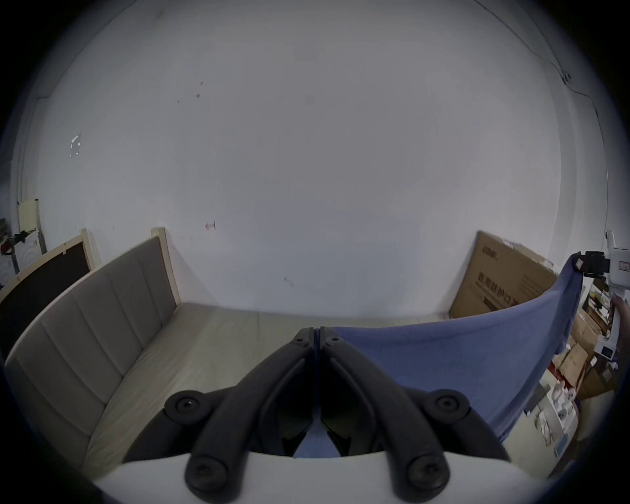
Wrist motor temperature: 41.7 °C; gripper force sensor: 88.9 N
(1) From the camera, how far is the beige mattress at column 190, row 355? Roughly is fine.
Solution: Around 52 centimeters
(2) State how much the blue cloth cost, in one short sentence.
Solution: I can't tell from a photo how much the blue cloth cost.
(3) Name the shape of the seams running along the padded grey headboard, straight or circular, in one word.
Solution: Straight
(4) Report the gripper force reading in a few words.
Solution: 88.9 N
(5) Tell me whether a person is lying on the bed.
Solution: No, nobody is lying on the bed.
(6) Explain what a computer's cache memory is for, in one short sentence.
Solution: Cache memory keeps frequently used data close to the processor so it can be accessed faster.
